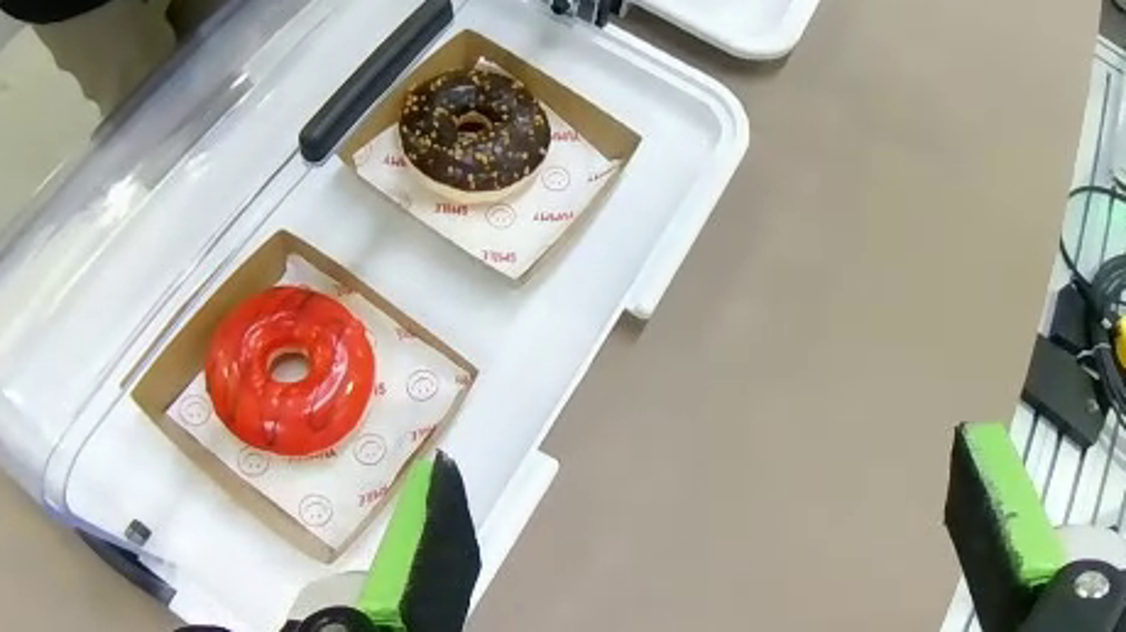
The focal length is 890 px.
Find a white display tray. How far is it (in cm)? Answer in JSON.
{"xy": [529, 334], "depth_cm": 50.2}
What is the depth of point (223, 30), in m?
0.395
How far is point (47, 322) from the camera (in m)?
0.300
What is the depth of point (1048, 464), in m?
0.685
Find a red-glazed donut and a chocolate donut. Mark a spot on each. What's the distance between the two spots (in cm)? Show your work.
Red-glazed donut: pixel (307, 417), depth ≈ 42.1 cm
Chocolate donut: pixel (471, 126), depth ≈ 55.9 cm
Difference across the image ≈ 16.9 cm
Depth difference = 55.9 − 42.1 = 13.8 cm
Total distance = √(difference across the image² + depth difference²) = √(16.9² + 13.8²) = 21.8 cm
